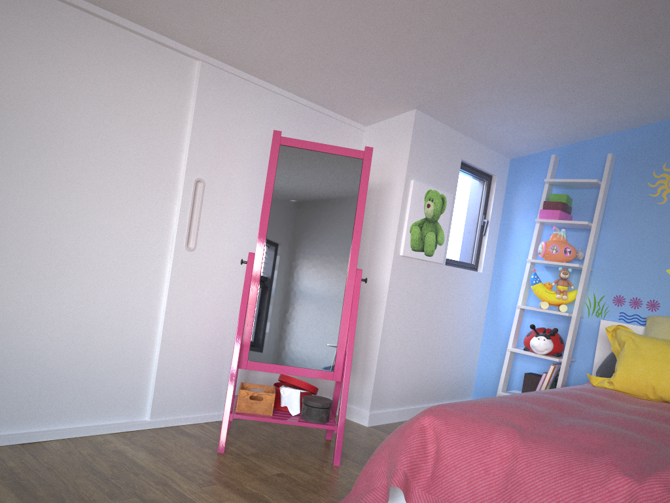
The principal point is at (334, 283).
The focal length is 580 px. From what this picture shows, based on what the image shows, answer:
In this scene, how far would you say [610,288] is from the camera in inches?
145

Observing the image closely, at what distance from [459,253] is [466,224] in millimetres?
212

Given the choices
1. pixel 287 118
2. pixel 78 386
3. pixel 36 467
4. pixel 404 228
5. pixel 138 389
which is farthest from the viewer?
pixel 404 228

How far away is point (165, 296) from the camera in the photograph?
8.92 ft

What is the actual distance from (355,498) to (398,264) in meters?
1.60

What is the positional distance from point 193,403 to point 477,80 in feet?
7.18

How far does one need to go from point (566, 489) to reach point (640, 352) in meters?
1.56

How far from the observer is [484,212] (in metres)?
4.10

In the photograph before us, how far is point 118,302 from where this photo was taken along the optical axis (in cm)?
256

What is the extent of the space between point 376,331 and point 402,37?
1.59m

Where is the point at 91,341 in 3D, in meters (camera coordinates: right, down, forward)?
(-1.05, 0.25, 2.49)

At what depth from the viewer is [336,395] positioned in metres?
2.92

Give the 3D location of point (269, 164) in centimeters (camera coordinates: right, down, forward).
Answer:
(-31, -56, 275)

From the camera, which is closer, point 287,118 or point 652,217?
point 287,118

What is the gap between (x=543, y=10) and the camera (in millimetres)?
2381

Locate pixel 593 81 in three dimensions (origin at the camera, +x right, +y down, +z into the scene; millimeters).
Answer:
(1345, -1051, 3018)

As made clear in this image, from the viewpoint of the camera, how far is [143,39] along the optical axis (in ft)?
8.16

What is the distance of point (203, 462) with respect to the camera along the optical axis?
2.41 metres

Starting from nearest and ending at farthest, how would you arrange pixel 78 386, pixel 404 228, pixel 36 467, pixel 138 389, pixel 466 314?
pixel 36 467 < pixel 78 386 < pixel 138 389 < pixel 404 228 < pixel 466 314

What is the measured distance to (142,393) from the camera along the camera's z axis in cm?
270

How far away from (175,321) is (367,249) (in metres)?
1.25

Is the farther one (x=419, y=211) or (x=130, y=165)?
(x=419, y=211)

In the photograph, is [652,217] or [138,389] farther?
[652,217]
